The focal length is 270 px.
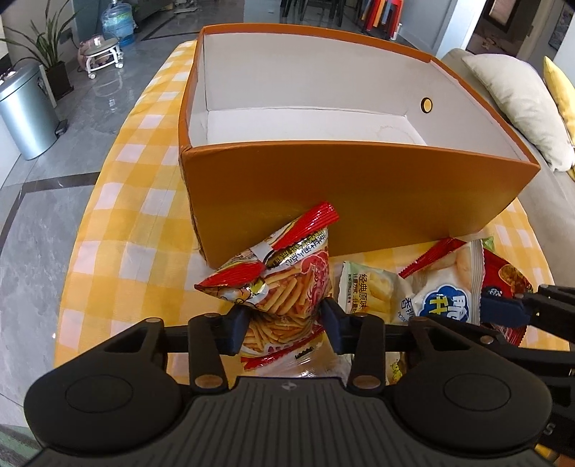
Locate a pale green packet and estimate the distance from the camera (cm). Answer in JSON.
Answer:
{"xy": [362, 291], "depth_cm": 18.7}

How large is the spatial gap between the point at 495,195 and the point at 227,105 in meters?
0.304

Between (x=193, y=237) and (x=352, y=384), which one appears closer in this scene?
(x=352, y=384)

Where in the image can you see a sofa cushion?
[517, 107]

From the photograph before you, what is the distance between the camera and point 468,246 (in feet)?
0.482

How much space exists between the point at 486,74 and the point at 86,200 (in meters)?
1.243

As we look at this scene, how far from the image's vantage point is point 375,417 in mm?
47

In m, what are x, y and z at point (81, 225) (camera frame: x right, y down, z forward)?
(-0.199, -0.015, 0.201)

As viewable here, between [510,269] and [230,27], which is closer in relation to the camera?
[510,269]

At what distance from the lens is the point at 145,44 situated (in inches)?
55.37

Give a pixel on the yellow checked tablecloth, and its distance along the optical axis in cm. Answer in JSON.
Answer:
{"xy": [137, 201], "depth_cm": 21.4}

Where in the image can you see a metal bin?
(21, 107)

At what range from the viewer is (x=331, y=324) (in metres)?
0.114

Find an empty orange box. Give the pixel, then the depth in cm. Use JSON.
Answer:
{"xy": [323, 201], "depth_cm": 14.4}

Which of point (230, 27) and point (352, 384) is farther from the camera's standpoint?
point (230, 27)

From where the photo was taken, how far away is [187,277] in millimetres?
189

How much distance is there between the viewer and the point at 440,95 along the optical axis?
274mm

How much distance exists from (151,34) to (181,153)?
2519 millimetres

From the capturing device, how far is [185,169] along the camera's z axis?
105mm

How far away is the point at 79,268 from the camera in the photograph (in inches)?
6.94

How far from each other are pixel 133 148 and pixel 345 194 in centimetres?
24.1

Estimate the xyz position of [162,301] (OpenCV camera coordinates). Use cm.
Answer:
(-9.2, 4.4, 17.6)
